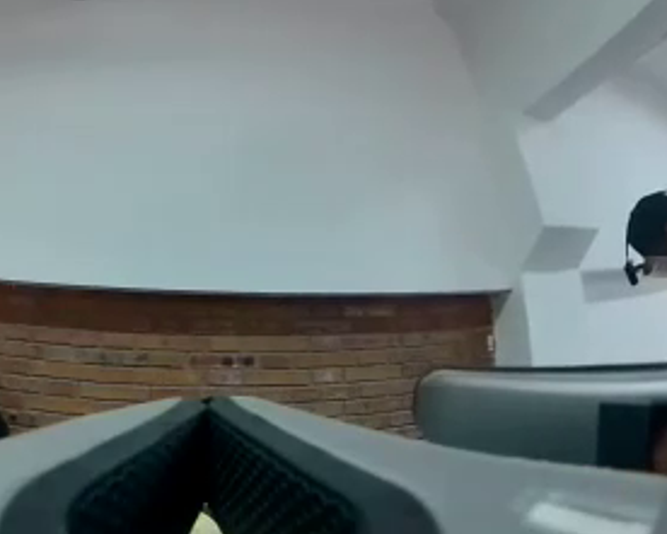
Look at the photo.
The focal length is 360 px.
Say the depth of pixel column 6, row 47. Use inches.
Close to 37 inches.

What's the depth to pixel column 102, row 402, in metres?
I'd say 1.01 metres.

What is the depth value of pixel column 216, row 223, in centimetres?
Pixel column 216, row 223 sits about 117 centimetres away.

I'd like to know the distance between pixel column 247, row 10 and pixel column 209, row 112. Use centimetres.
roughly 64 centimetres

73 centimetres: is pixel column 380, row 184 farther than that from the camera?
yes

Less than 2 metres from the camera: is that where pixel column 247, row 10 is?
yes

